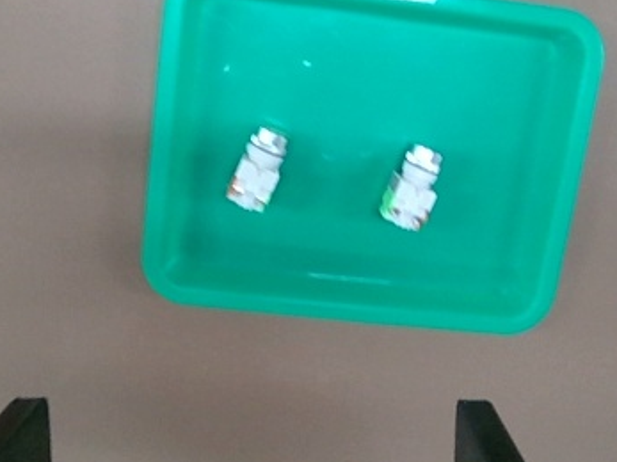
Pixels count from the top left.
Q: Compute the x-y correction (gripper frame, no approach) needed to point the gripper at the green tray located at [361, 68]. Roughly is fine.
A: To center the green tray located at [361, 68] on the tool axis, the gripper moves 6cm to the right and 10cm up.
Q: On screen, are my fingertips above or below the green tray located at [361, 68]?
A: In the photo, the fingertips are below the green tray located at [361, 68].
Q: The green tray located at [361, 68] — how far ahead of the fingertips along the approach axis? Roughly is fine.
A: To be level with the green tray located at [361, 68], the gripper must still advance 39cm.
